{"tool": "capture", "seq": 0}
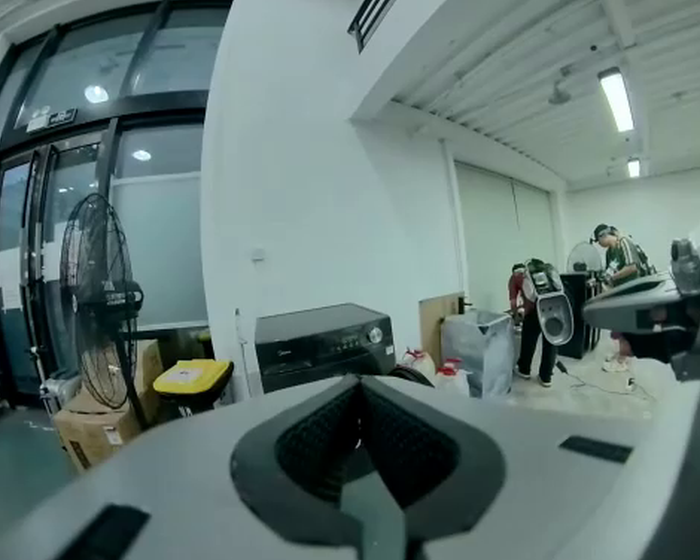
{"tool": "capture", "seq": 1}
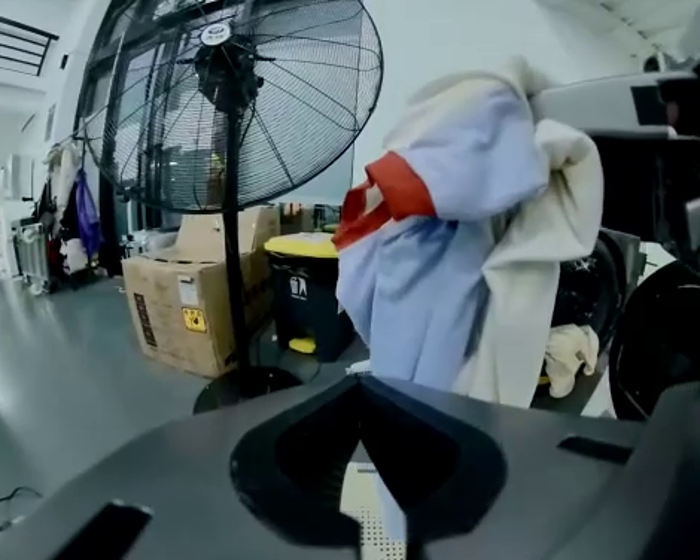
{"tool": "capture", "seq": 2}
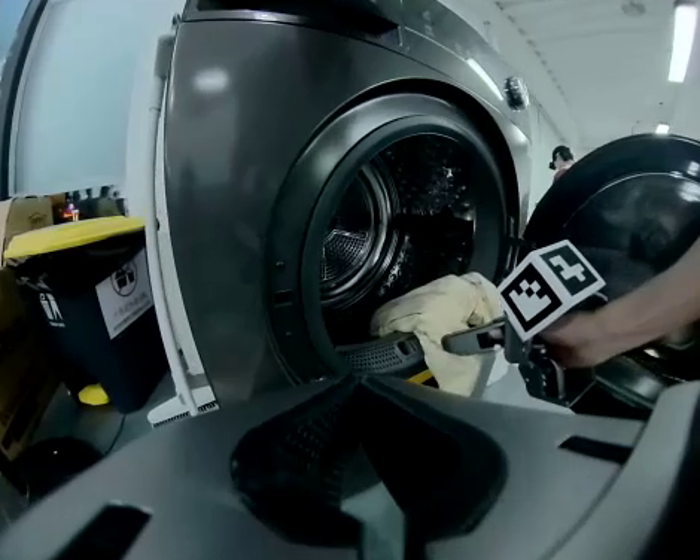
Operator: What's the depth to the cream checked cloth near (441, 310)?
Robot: About 0.35 m.
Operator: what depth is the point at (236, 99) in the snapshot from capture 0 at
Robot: About 1.31 m.
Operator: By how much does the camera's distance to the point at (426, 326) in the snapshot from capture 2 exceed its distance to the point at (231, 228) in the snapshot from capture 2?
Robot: About 0.18 m.
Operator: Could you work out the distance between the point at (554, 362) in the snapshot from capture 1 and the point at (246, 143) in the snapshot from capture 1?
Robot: About 0.97 m.
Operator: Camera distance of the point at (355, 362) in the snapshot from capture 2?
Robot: About 0.31 m.
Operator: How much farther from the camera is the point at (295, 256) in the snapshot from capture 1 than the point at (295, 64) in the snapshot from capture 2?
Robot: 0.73 m.
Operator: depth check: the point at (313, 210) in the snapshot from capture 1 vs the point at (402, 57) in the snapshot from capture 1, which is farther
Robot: The point at (313, 210) in the snapshot from capture 1.
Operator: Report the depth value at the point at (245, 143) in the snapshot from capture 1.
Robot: About 0.48 m.
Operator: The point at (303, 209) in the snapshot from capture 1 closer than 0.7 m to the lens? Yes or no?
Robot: No.
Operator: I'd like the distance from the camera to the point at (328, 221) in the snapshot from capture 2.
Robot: About 0.20 m.
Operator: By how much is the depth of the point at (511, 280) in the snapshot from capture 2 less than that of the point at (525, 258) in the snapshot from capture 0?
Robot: 2.88 m.
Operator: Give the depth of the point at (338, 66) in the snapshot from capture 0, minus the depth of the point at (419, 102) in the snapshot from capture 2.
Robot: 1.41 m.
